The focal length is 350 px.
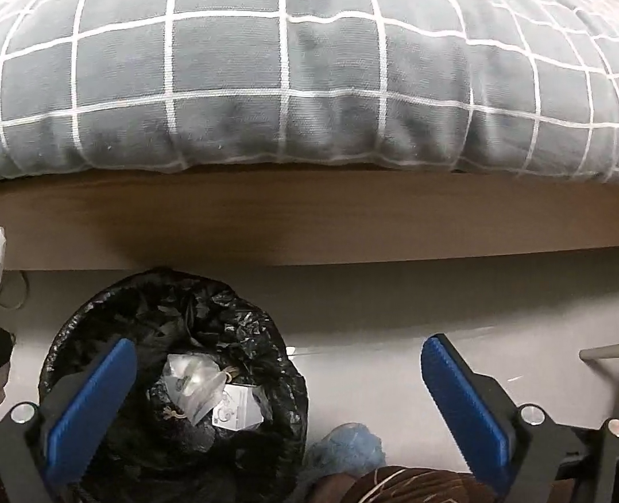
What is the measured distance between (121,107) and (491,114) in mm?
177

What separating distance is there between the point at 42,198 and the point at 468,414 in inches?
10.85

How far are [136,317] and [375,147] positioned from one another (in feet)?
1.081

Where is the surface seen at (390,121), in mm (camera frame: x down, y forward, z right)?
(-59, 152, 38)

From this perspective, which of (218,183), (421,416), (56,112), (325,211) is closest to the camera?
(56,112)

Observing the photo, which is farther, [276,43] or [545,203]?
[545,203]

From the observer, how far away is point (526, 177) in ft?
0.625

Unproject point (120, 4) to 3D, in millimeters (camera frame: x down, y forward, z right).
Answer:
(-114, 116, -85)

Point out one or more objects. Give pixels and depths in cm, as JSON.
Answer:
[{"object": "trash bin", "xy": [173, 402], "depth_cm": 48.3}]

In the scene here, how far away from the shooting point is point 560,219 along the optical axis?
314 mm

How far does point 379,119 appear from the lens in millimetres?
152

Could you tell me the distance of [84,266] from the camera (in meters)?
0.330

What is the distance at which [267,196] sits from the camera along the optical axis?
0.233 metres

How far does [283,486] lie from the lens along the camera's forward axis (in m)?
0.271

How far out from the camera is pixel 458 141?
16.3 cm

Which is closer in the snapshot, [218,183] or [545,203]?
[218,183]

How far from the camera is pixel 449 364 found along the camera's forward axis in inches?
3.68

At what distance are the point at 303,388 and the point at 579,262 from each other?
782 mm
